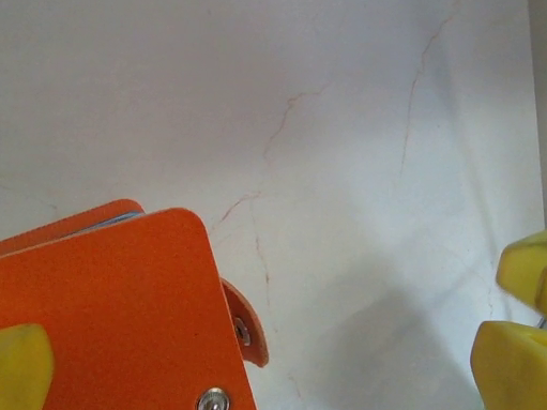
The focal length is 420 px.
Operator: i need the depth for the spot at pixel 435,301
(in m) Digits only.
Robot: 0.290
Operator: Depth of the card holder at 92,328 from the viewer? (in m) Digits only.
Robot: 0.097
